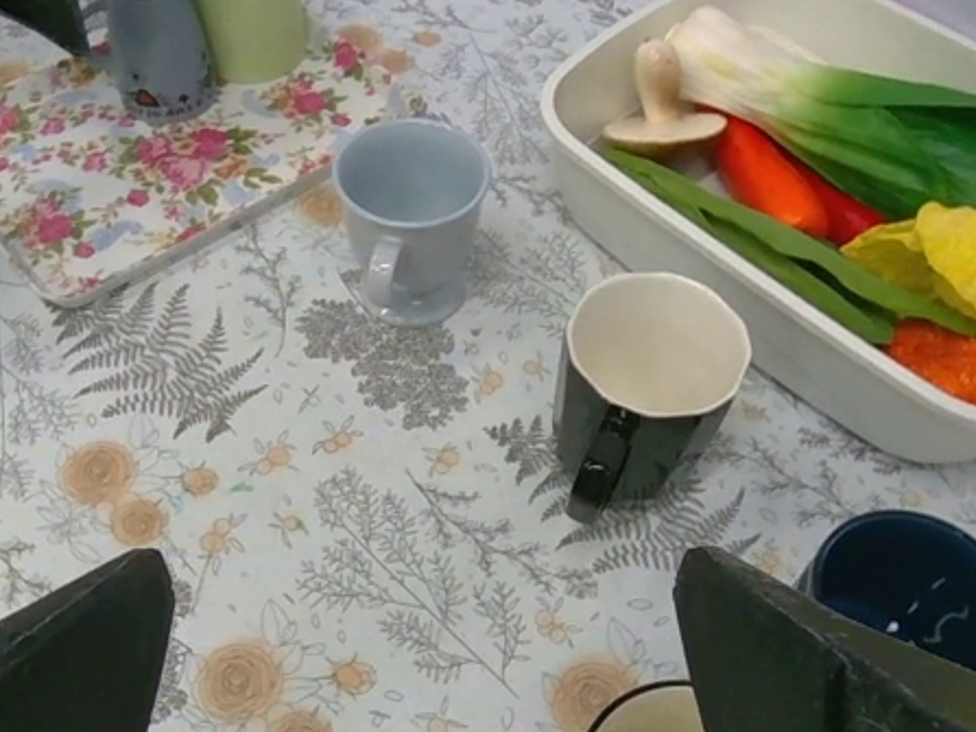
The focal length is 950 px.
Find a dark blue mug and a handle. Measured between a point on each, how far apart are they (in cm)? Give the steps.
Dark blue mug: pixel (905, 573), depth ≈ 43.2 cm
Handle: pixel (601, 464), depth ≈ 40.6 cm
Gap in the image plane ≈ 15.3 cm
Depth gap = 43.2 - 40.6 = 2.6 cm
Total distance = √(gap in the image plane² + depth gap²) = √(15.3² + 2.6²) = 15.5 cm
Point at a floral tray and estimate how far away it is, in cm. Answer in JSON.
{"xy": [101, 191], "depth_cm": 62.9}
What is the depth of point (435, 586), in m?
0.484
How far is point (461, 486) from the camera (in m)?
0.516
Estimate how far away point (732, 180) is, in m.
0.619
